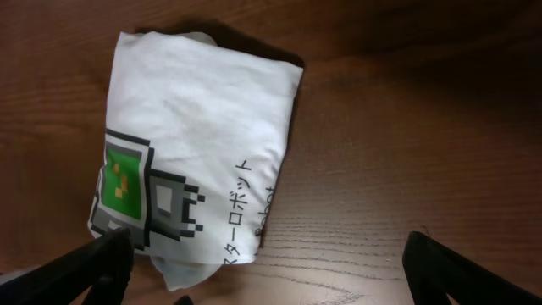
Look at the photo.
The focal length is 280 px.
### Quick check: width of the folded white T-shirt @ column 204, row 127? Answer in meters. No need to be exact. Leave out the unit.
0.17

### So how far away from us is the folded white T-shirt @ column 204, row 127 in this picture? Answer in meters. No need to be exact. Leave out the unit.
0.24

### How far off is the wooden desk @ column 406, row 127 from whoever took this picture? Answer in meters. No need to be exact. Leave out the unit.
0.22

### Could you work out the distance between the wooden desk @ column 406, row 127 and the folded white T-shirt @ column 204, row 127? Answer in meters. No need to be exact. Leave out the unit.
0.17

